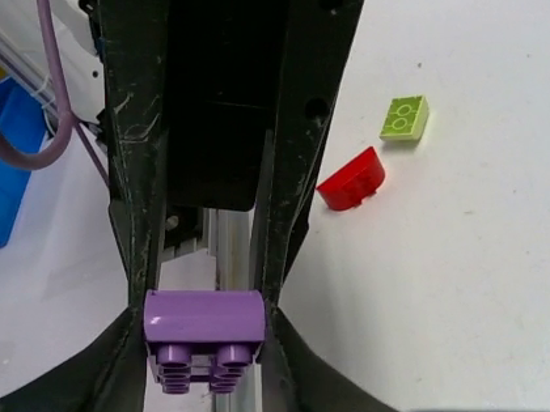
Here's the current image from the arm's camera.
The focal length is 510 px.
Input: Give the depth of the small lime-green plastic brick relative to the camera. I need it in cm.
Output: About 47.5 cm
Input: Determine the physical width of the small lime-green plastic brick. I need it in cm.
Output: About 3.8 cm
